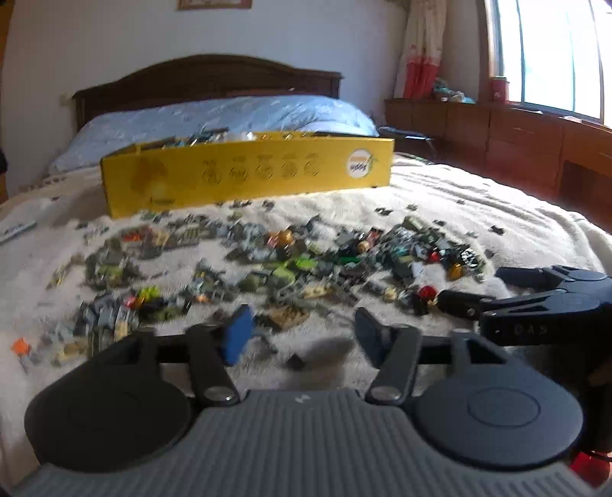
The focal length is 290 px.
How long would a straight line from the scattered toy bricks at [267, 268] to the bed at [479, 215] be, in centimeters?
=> I'd say 35.0 centimeters.
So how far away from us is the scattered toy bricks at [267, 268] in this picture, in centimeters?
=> Roughly 23.9 centimeters from the viewpoint.
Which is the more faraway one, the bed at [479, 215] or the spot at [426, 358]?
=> The bed at [479, 215] lies farther out.
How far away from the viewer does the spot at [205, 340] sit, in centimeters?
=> 8.7 centimeters.
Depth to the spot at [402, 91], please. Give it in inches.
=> Looks like 86.8 inches.
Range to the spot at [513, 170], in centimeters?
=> 126.5 centimeters from the camera.
